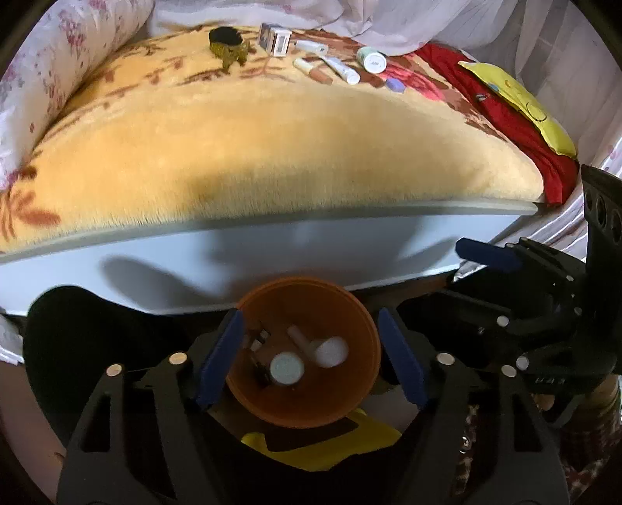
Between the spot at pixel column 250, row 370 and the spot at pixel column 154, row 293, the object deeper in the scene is the spot at pixel column 250, row 370.
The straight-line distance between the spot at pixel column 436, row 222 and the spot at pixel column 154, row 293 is 50 centimeters.
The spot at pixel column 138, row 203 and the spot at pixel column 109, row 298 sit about 36 centimeters from each other.
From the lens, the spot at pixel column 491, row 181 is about 24 centimeters away.
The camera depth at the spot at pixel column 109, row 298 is 34 centimeters.
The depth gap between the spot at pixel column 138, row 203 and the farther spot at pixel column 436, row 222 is 21 centimeters.
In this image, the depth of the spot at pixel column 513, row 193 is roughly 26 centimeters.
